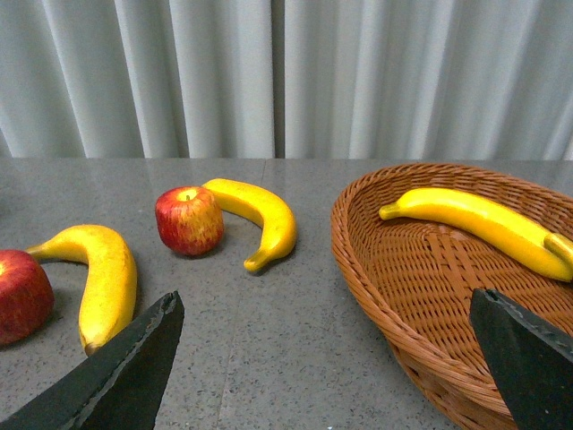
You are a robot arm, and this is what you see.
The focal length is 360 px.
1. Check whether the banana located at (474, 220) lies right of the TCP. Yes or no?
yes
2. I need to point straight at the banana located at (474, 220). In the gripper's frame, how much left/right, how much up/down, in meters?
right: 0.191 meters and down: 0.121 meters
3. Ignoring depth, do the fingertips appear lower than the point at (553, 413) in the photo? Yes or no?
no
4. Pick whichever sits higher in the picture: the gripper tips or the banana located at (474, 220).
the banana located at (474, 220)
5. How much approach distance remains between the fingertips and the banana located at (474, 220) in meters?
approximately 0.251 meters
